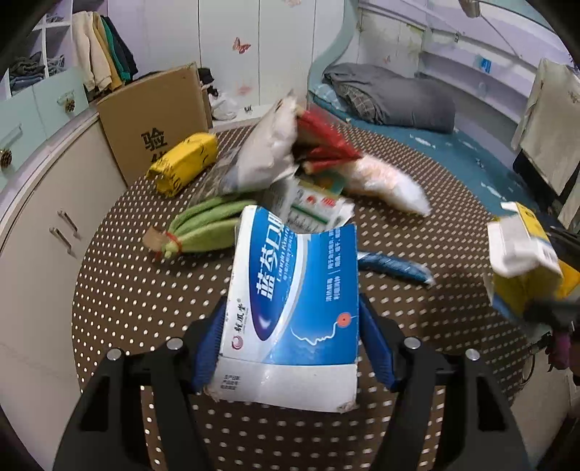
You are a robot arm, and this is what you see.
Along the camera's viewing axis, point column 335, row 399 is 73 mm out.
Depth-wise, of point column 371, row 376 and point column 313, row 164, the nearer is point column 371, row 376.
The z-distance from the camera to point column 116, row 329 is 139 mm.
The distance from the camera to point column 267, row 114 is 165 mm.
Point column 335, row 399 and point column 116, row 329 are 185 mm apart.
